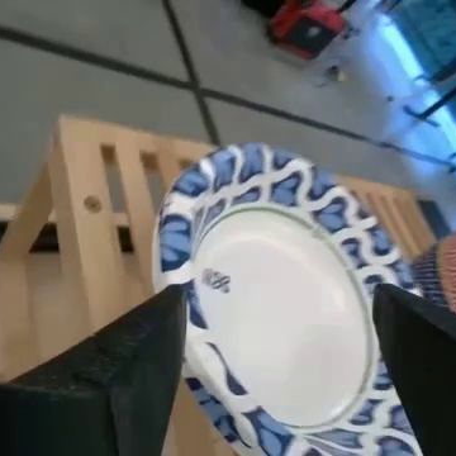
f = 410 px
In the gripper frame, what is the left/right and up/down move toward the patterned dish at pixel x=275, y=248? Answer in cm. Right: 0.9 centimeters / down: 4.2 centimeters.
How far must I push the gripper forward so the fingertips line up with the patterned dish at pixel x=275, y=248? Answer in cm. Approx. 14.0 centimeters.
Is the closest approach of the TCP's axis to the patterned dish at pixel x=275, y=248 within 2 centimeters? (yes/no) No.
